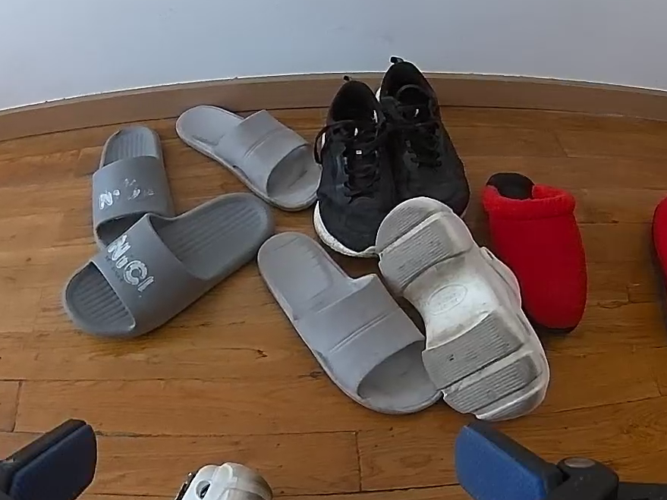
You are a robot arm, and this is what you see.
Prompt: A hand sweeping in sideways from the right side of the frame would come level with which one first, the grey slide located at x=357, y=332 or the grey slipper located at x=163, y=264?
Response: the grey slide

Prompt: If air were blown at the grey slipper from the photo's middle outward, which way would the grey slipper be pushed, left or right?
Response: left

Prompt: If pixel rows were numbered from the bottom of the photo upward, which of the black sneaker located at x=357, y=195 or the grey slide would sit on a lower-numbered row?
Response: the grey slide

